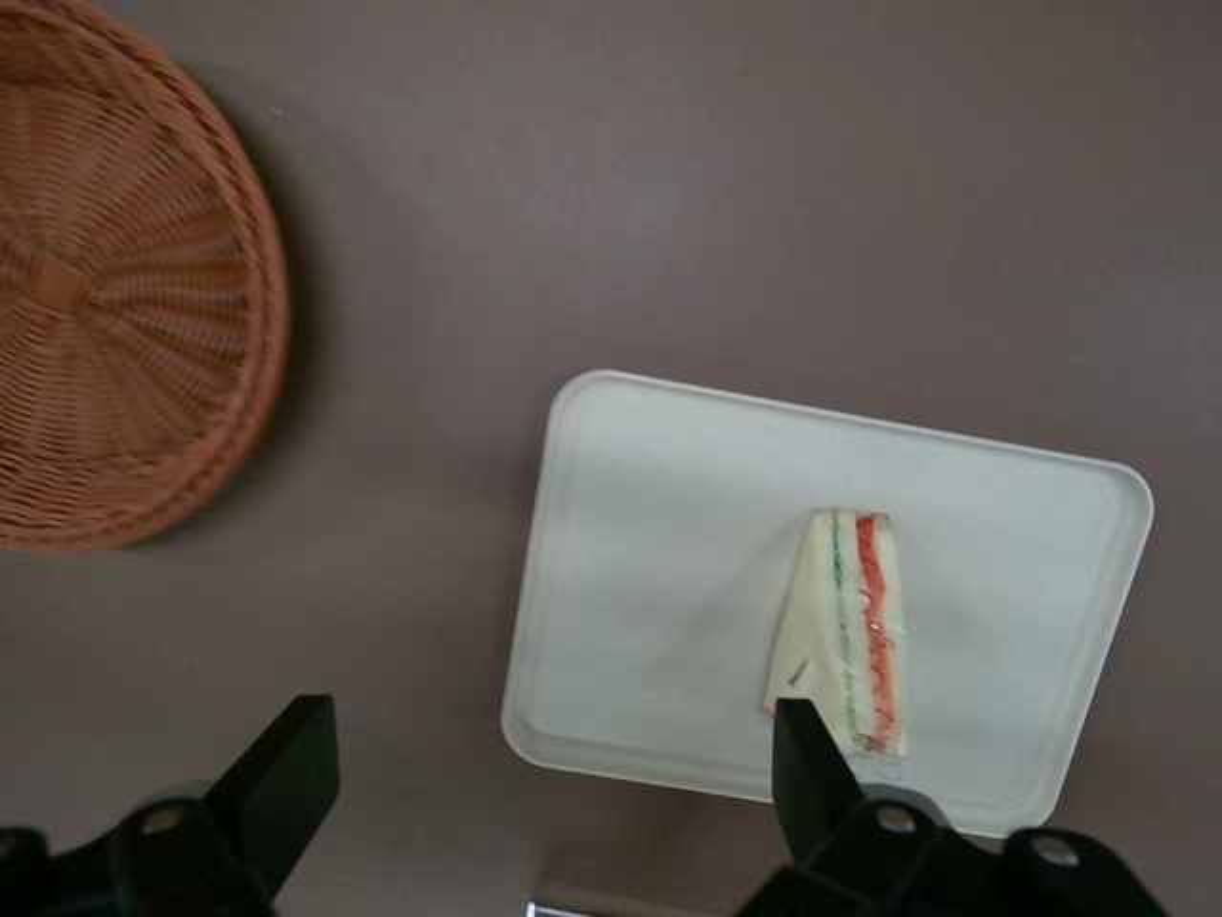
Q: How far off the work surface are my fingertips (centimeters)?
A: Approx. 30.2 centimeters.
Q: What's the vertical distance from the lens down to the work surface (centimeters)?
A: Approx. 45.2 centimeters.
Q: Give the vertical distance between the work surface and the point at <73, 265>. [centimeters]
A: Approx. 1.7 centimeters.
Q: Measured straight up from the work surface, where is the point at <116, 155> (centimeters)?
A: Approx. 1.7 centimeters.
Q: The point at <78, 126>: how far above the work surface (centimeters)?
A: Approx. 1.6 centimeters.
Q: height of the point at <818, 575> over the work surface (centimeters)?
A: Approx. 3.4 centimeters.
